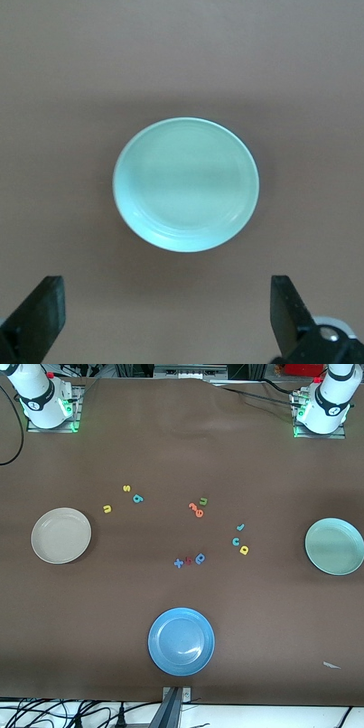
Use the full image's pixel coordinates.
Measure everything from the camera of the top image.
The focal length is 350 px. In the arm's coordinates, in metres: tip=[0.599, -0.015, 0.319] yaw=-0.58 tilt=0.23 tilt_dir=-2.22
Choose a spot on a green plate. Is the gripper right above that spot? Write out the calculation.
Green plate: at (186, 184)
Going straight down, the gripper lands at: (185, 123)
Gap right in the picture ≈ -0.001 m
Gap up in the picture ≈ -0.092 m
Picture right, in the arm's axes = (cos(yaw), sin(yaw)) = (cos(-0.58), sin(-0.58)) = (0.836, -0.548)
Picture up, in the arm's axes = (-sin(yaw), cos(yaw)) = (0.548, 0.836)
Move = gap right × picture right + gap up × picture up = -0.001 × (0.836, -0.548) + (-0.092) × (0.548, 0.836) = (-0.051, -0.076) m
Goal = tip + move = (0.599, -0.015) + (-0.051, -0.076) = (0.548, -0.091) m
Distance to move = √((-0.051)² + (-0.076)²) = 0.092 m
Lined up (within 0.02 m)? 0.092 ≥ 0.02, so no
